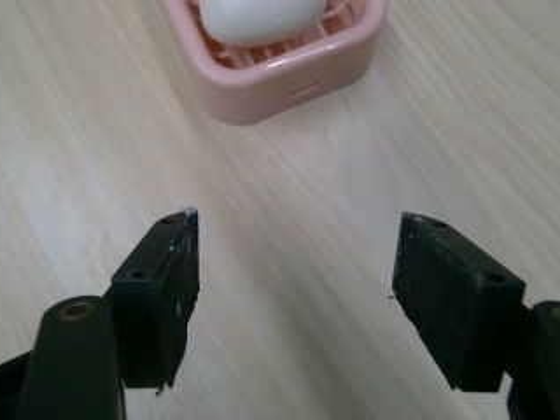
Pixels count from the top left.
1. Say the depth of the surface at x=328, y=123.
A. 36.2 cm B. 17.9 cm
B
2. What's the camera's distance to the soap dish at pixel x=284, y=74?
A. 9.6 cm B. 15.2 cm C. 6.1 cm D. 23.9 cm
B
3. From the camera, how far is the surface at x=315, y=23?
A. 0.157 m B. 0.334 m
A
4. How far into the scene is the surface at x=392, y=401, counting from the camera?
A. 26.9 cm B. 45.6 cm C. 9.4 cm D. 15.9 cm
D
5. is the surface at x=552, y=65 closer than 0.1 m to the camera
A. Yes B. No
B
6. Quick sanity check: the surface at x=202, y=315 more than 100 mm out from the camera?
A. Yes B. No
A
